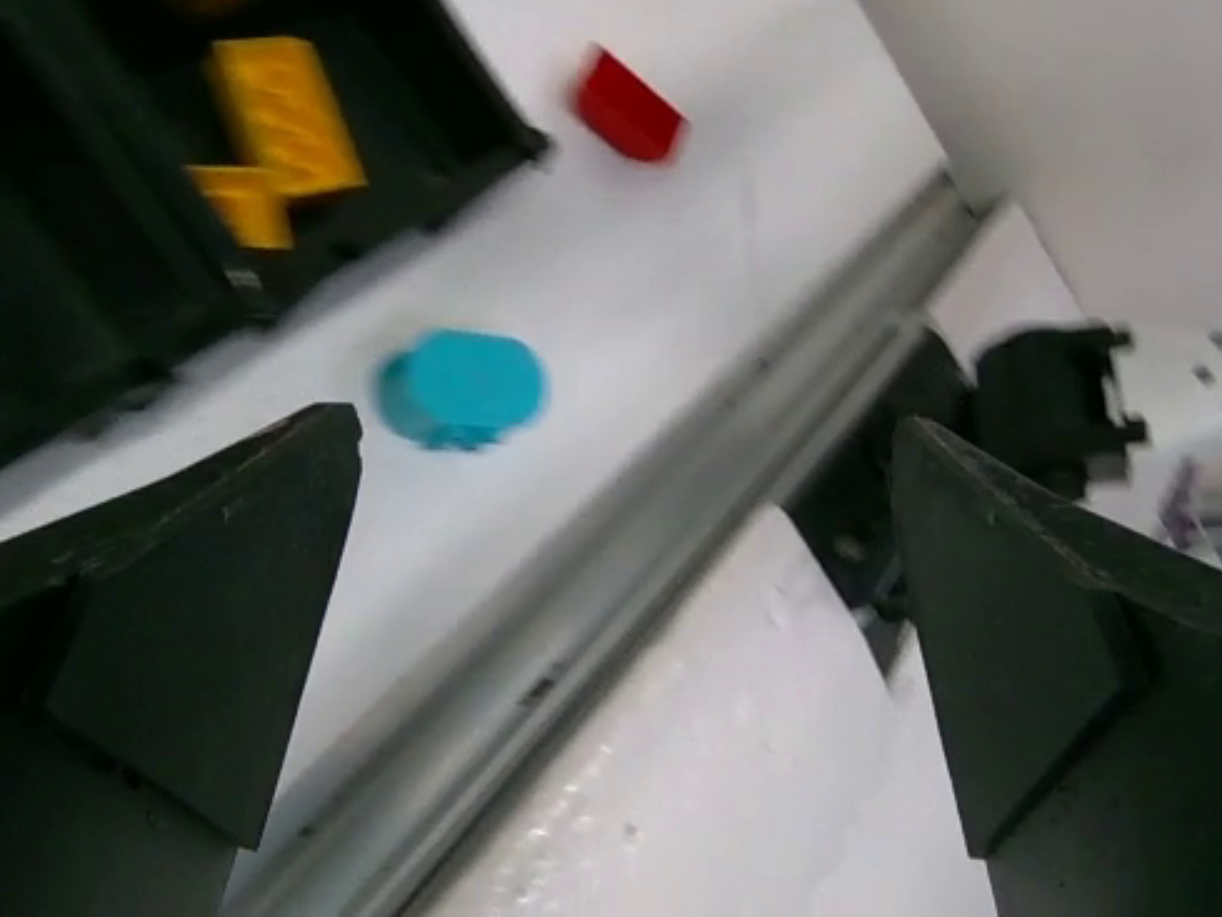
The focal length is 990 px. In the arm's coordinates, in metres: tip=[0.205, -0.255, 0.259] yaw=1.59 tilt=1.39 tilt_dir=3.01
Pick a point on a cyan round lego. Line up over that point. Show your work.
Cyan round lego: at (458, 388)
Spot straight below the gripper: (170, 625)
Offset right in the picture ≈ 0.079 m
Offset up in the picture ≈ 0.095 m
Picture right, in the arm's axes = (cos(yaw), sin(yaw)) = (cos(1.59), sin(1.59)) = (-0.019, 1.000)
Picture up, in the arm's axes = (-sin(yaw), cos(yaw)) = (-1.000, -0.019)
Move = offset right × picture right + offset up × picture up = 0.079 × (-0.019, 1.000) + 0.095 × (-1.000, -0.019) = (-0.097, 0.077) m
Goal = tip + move = (0.205, -0.255) + (-0.097, 0.077) = (0.108, -0.178) m
Distance to move = √((-0.097)² + 0.077²) = 0.124 m
Already lined up (within 0.02 m)? 0.124 ≥ 0.02, so no
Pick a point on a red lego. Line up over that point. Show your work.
Red lego: at (628, 106)
Spot straight below the gripper: (170, 625)
Offset right in the picture ≈ 0.157 m
Offset up in the picture ≈ 0.271 m
Picture right, in the arm's axes = (cos(yaw), sin(yaw)) = (cos(1.59), sin(1.59)) = (-0.019, 1.000)
Picture up, in the arm's axes = (-sin(yaw), cos(yaw)) = (-1.000, -0.019)
Move = offset right × picture right + offset up × picture up = 0.157 × (-0.019, 1.000) + 0.271 × (-1.000, -0.019) = (-0.274, 0.152) m
Goal = tip + move = (0.205, -0.255) + (-0.274, 0.152) = (-0.069, -0.103) m
Distance to move = √((-0.274)² + 0.152²) = 0.313 m
Already lined up (within 0.02 m)? 0.313 ≥ 0.02, so no
